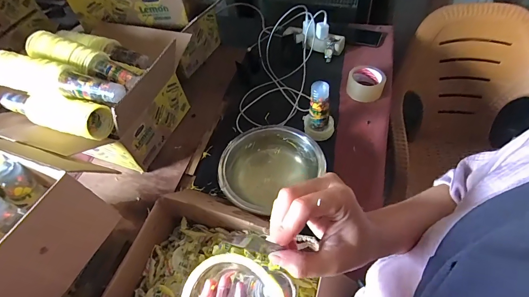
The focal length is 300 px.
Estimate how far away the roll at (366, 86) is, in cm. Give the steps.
Opposite edges: (346, 84), (385, 84)
True size ≈ 10.8 cm
Size in the image = 385 − 346 = 39 px
Depth = focal length × true size / size in the image = 300 × 10.8 / 39 = 83.1 cm
